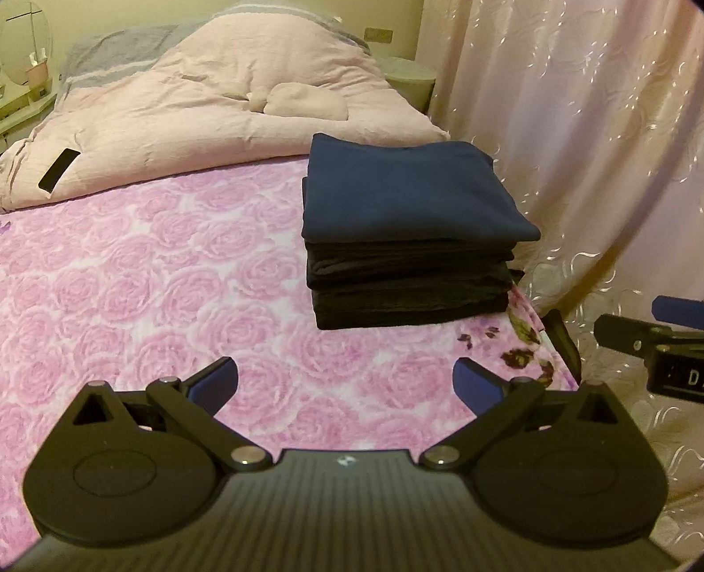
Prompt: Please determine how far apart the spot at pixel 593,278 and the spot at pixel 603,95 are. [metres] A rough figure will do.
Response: 0.57 metres

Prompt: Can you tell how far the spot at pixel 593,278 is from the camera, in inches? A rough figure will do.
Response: 33 inches

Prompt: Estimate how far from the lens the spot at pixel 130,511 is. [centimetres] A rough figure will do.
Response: 4 centimetres

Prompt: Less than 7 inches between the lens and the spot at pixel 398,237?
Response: No

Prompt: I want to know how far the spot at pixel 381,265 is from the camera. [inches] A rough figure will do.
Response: 18 inches

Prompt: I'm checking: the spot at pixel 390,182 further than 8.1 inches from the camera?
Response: Yes

